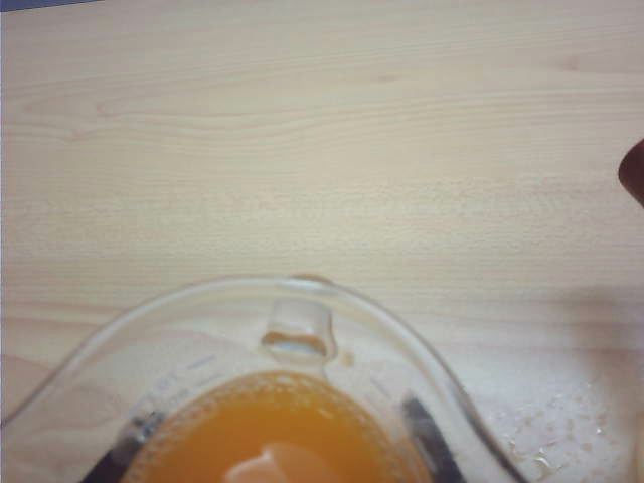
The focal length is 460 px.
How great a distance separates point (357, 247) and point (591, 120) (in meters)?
0.122

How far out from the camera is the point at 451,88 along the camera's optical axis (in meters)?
0.233

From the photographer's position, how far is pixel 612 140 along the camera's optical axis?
18.8cm

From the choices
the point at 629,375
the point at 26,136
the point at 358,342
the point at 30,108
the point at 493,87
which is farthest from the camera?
the point at 30,108

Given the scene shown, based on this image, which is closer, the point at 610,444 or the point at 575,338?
the point at 610,444

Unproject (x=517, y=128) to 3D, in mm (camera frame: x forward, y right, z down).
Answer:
(202, 83, -49)

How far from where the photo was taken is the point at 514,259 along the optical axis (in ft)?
0.496

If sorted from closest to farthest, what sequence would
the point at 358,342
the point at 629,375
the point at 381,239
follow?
the point at 358,342 < the point at 629,375 < the point at 381,239

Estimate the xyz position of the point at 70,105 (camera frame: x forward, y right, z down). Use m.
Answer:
(0.274, -0.153, -0.080)

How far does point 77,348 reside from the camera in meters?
0.147

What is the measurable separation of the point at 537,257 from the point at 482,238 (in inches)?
0.72

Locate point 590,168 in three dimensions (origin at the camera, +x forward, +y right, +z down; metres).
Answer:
(0.178, 0.101, -0.028)

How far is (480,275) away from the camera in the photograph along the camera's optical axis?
0.148 m

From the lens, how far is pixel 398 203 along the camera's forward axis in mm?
177

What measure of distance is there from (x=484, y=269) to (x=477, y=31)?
188mm

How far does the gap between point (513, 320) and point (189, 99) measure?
0.210 meters

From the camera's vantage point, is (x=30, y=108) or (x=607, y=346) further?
(x=30, y=108)

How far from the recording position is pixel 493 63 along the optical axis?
0.245m

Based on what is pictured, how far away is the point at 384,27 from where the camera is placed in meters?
0.297

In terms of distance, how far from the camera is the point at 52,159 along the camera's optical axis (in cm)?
23.1

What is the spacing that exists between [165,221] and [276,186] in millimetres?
47

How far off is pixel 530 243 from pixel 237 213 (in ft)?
0.359

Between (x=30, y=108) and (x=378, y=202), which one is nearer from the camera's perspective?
(x=378, y=202)
